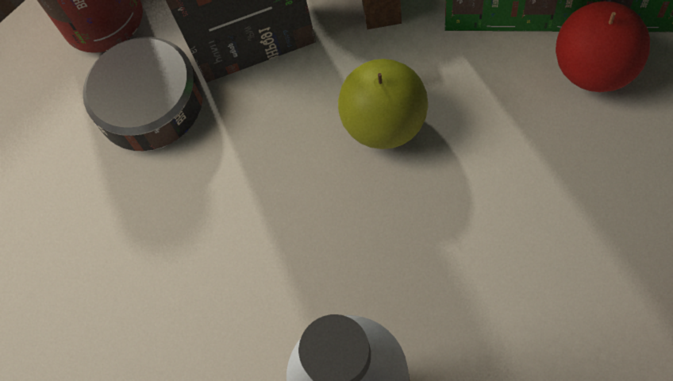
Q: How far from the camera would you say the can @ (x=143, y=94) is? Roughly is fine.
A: 583mm.
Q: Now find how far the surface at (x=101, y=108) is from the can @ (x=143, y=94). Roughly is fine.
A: The distance is about 32mm.
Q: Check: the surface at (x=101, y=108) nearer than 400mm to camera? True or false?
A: false
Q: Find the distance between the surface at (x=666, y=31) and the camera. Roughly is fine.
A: Around 594mm.
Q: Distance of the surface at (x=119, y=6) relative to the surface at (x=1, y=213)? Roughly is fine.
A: Somewhere around 181mm.
